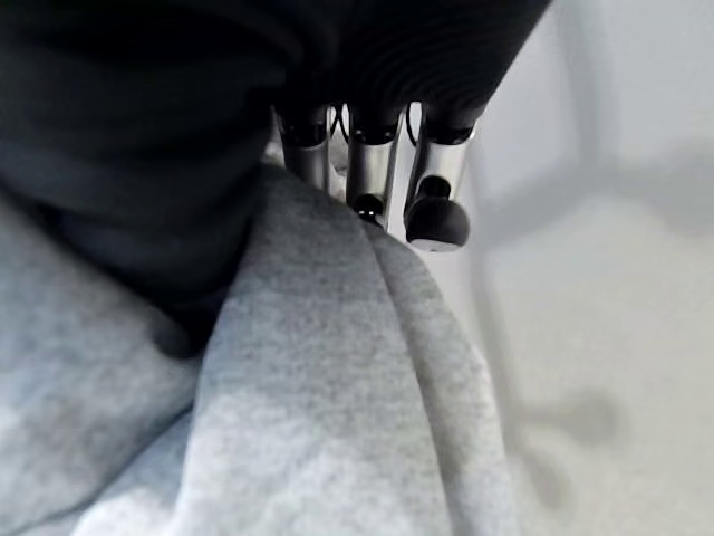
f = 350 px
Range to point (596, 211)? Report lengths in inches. 13.6
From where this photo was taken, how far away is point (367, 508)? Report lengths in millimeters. 62
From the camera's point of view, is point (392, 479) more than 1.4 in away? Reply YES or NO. YES.
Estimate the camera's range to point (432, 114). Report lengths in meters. 0.103
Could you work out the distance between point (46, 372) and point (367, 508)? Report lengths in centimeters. 6.8
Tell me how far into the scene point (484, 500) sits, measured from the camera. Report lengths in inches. 3.0
